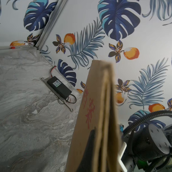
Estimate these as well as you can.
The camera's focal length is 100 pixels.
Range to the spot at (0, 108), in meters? Roughly 0.38 meters.
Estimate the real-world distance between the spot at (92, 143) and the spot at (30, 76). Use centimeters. Close to 55 centimeters.
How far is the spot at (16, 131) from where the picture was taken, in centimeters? That's 37 centimeters.
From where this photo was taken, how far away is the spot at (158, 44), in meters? 0.47 meters from the camera.
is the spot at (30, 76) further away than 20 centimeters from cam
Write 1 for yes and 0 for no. 1
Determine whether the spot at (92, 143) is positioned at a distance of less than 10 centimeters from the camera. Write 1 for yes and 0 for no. 1
